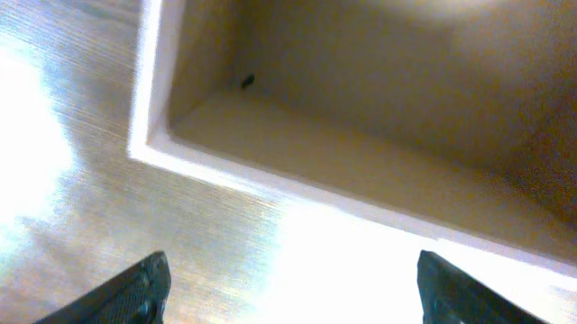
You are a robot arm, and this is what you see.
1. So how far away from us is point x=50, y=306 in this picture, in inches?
10.0 in
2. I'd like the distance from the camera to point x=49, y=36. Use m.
0.163 m
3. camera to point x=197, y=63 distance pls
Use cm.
10.7 cm
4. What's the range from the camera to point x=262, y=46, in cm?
16.1 cm
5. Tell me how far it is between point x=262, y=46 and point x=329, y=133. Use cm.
6.1 cm
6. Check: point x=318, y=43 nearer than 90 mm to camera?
no
